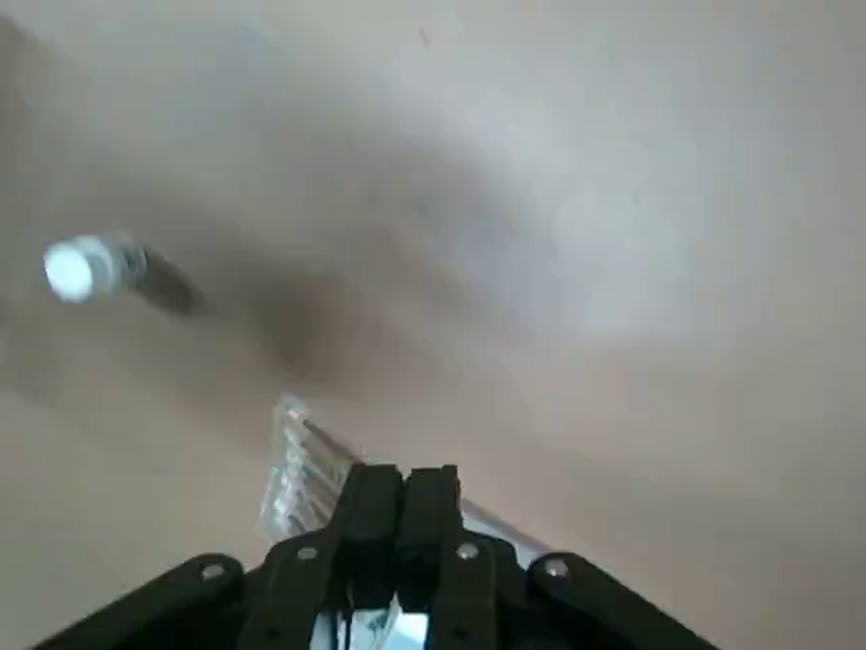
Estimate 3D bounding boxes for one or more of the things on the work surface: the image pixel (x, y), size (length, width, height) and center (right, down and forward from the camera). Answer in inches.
1. white capped bottle: [81, 268], [2.9, 1.4, 2.3], [-8.2, -1.1, 13.8] in

